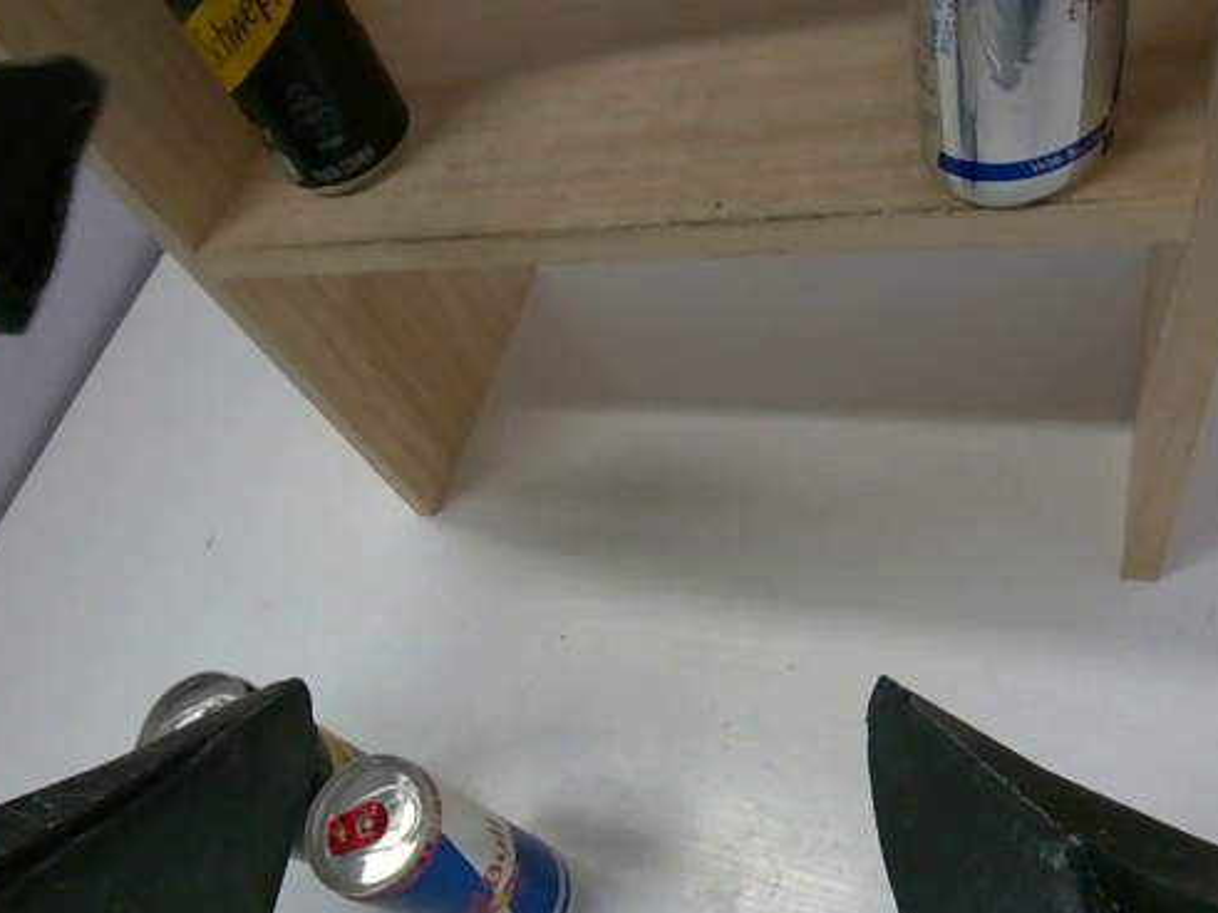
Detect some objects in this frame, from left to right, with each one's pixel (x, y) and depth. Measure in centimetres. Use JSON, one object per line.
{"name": "black and yellow can", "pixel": [308, 75], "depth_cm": 34.5}
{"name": "silver can", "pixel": [1018, 100], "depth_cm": 24.3}

